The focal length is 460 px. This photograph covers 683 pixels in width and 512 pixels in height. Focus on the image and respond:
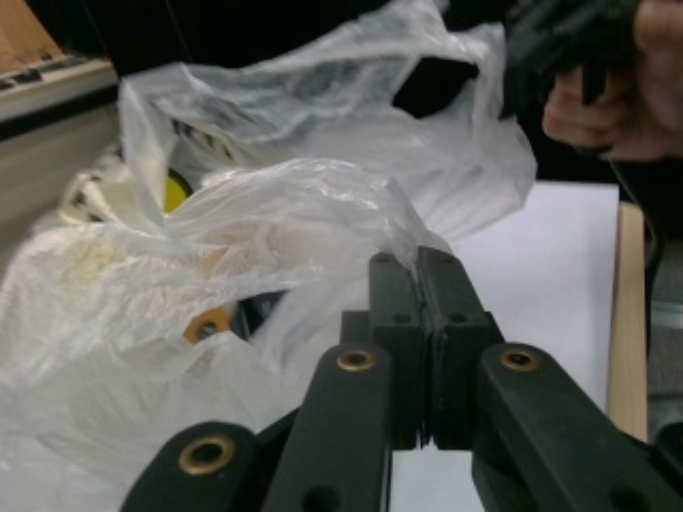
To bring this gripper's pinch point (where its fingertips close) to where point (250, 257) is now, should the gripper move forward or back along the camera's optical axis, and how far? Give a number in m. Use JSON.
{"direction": "forward", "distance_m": 0.037}

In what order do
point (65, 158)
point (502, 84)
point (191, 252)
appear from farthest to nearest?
point (65, 158)
point (502, 84)
point (191, 252)

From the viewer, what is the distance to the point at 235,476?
0.05 m

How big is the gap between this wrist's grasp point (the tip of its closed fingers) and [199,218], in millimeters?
81

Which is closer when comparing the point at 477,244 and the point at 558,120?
the point at 558,120

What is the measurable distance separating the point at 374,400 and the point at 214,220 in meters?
0.11

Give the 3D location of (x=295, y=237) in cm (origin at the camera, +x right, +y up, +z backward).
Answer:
(-1.4, 0.6, -14.6)

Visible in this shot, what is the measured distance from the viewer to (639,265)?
16.55 inches

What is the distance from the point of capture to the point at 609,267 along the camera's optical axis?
0.41m

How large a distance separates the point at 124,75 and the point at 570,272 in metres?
1.40

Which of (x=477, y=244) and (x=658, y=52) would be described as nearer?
(x=658, y=52)

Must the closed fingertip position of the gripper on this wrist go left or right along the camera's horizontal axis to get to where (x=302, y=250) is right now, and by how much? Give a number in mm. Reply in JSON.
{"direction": "left", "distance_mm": 28}

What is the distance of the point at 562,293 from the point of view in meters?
0.39

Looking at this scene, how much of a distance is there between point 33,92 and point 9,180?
0.937 feet

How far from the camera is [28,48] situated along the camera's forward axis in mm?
1999

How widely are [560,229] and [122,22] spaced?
1367 mm

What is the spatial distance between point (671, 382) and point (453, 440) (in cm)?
136.2

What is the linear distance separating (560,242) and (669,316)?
1.17 metres

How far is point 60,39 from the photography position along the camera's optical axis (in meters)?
2.06

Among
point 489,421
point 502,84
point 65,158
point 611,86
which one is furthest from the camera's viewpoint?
point 65,158

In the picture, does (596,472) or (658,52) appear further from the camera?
(658,52)

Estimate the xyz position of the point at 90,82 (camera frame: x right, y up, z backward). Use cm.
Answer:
(-88.1, 61.3, -167.3)

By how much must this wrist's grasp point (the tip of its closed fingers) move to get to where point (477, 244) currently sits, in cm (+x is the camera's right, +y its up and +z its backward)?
(12.5, 2.0, -36.2)

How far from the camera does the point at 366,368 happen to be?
7.0 centimetres

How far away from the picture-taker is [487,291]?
0.41 meters

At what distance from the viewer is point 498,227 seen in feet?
1.63

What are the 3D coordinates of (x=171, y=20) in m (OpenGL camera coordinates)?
(-0.509, 0.710, -1.417)
